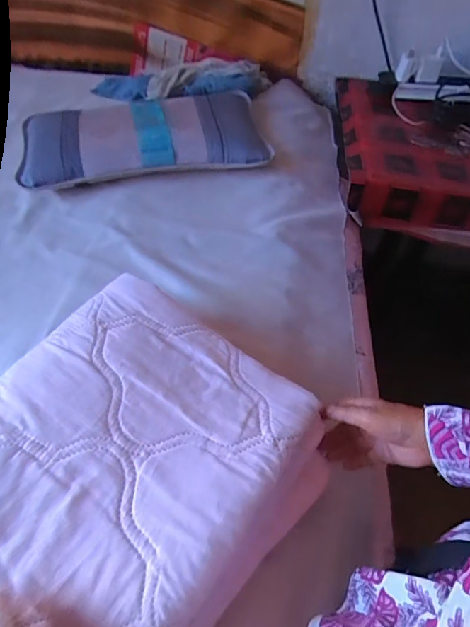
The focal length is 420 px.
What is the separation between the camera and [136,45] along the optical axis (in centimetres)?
102.8

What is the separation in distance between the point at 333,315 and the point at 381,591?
379 millimetres

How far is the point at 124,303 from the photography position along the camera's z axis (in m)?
0.50

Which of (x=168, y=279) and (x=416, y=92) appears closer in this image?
(x=168, y=279)

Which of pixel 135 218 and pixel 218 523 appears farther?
pixel 135 218

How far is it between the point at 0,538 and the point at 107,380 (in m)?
0.16

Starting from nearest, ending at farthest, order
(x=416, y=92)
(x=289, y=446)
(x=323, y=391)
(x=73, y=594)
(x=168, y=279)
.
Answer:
(x=73, y=594)
(x=289, y=446)
(x=323, y=391)
(x=168, y=279)
(x=416, y=92)

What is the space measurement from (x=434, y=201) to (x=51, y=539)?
2.488 feet

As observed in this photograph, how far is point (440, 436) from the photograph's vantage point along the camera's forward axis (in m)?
0.39

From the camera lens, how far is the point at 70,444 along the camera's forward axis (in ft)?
1.28

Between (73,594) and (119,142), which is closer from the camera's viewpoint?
(73,594)

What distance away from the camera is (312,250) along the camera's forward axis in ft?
2.35

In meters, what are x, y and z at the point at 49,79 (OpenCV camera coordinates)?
(-0.470, -0.592, 1.065)

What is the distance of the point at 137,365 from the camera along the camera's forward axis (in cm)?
44.7

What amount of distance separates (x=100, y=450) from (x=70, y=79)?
101.3 cm

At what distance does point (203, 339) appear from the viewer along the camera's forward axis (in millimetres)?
481

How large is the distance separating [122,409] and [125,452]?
0.04m

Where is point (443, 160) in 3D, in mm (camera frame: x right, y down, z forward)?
(405, -296, 818)

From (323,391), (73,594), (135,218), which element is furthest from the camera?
(135,218)

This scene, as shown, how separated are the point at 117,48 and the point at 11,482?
105.3 cm

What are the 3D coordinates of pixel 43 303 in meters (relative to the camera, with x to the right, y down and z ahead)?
(-0.285, -0.015, 0.626)

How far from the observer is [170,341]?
0.47 m

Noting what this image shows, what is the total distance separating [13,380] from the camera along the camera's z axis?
444 millimetres
